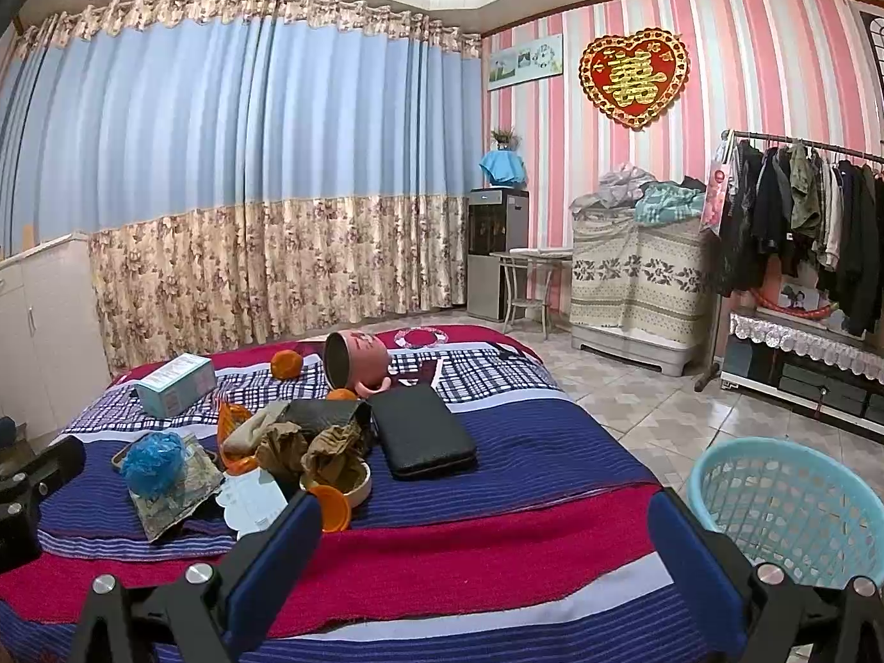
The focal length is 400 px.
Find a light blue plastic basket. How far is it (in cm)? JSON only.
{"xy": [792, 508], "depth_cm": 35.7}
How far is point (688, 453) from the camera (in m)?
1.25
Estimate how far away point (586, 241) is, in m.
2.11
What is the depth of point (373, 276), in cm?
276.8
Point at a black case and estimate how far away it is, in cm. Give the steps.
Location: (422, 435)
Endpoints: (380, 440), (457, 419)
Size in the image = √((457 − 380)² + (440 − 419)²) = 80 px
Real size ≈ 8.0 cm
Depth = focal length × real size / size in the image = 400 × 8.0 / 80 = 40.0 cm
